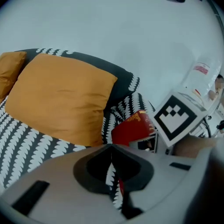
### From the camera, how far is the big orange cushion near x=59, y=96?
about 175 millimeters

### Which is closest to the camera between the point at x=131, y=102 and the point at x=56, y=117?
the point at x=56, y=117

### Quick one: depth of the point at x=162, y=83?
about 483 millimeters

